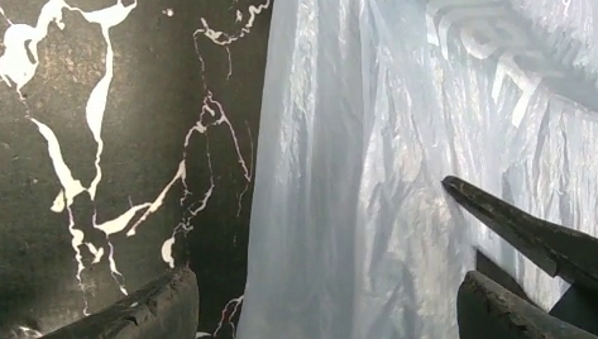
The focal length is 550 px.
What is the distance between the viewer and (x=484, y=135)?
28.6cm

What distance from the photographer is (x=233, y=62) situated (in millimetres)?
238

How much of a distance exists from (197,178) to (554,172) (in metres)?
0.238

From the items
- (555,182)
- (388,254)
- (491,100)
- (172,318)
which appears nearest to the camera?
(172,318)

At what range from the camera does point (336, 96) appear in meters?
0.206

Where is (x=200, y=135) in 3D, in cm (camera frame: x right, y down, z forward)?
(-4.0, -1.3, 22.8)

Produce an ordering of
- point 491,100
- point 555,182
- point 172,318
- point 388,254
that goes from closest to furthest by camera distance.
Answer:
point 172,318 → point 388,254 → point 491,100 → point 555,182

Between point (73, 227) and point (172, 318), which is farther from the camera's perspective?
point (73, 227)

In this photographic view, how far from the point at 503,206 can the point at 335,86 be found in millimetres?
79

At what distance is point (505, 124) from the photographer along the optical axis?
300mm

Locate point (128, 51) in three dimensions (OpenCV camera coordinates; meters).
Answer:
(-0.062, -0.043, 0.209)

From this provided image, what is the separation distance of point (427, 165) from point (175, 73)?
0.373ft

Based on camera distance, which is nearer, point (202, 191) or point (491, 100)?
point (202, 191)

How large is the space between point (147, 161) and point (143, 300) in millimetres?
104

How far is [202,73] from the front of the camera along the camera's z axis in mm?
229

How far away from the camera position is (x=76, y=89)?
0.197 m

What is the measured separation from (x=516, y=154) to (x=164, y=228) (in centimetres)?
20.5

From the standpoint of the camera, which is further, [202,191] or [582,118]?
[582,118]

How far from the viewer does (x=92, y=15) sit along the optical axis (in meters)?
0.201

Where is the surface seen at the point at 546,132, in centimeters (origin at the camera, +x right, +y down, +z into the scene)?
(15.5, -2.3, 33.5)

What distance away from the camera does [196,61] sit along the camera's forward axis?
227mm

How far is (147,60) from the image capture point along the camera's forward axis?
214 millimetres

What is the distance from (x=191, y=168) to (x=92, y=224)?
0.044 m
